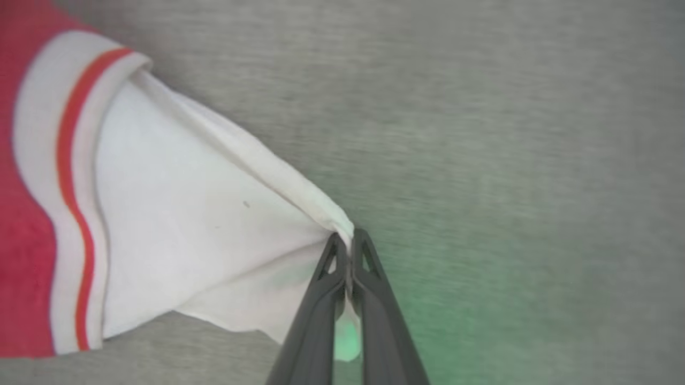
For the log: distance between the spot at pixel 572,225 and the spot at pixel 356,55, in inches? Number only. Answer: 4.5
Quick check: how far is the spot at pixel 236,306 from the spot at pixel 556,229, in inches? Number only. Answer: 5.4
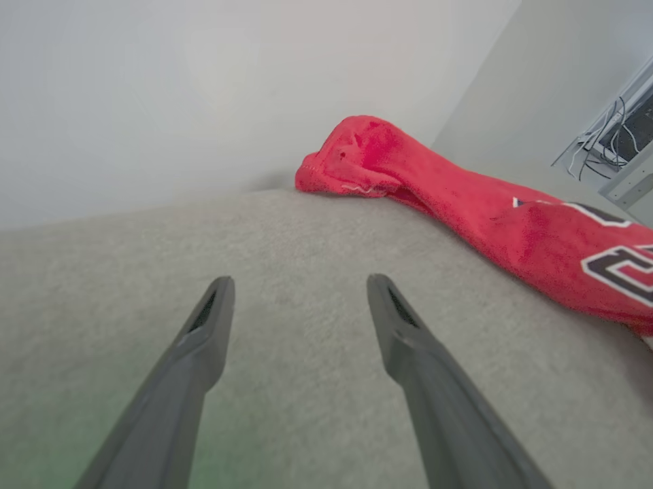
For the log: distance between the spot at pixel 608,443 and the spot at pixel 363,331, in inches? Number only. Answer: 5.3
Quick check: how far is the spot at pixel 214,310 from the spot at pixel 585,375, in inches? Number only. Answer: 8.6
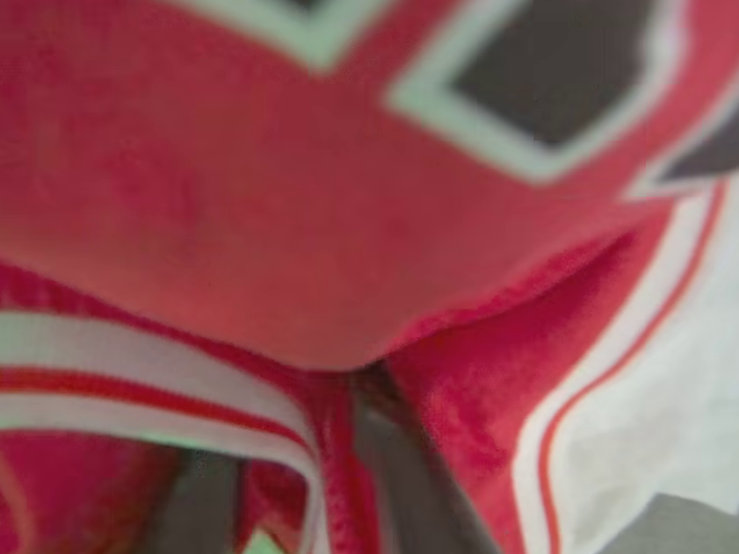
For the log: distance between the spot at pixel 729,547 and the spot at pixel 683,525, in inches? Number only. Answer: 1.4
